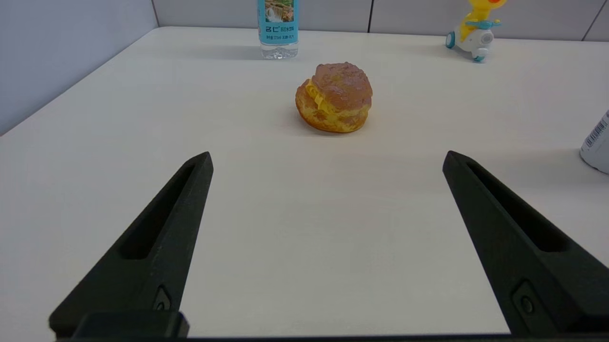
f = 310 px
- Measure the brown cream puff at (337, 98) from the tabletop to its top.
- 56 mm
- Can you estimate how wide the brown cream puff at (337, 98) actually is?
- 77 mm
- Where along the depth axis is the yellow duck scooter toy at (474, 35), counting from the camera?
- 467 mm
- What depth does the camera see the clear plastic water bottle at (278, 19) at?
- 429 mm
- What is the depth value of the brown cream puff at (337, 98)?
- 292 mm
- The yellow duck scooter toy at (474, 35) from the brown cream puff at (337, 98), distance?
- 320 mm
